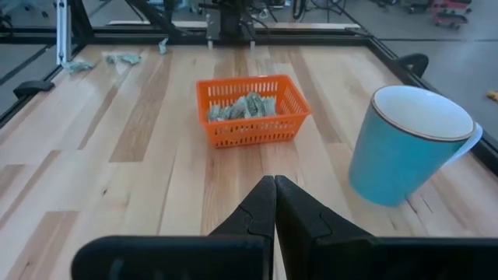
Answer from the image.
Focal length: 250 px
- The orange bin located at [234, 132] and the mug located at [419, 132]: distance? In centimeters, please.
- 21.1 centimetres.
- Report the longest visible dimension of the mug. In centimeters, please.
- 13.9 centimetres.
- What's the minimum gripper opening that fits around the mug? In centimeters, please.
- 9.1 centimetres.
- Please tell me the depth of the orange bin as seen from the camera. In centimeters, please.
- 34.7 centimetres.
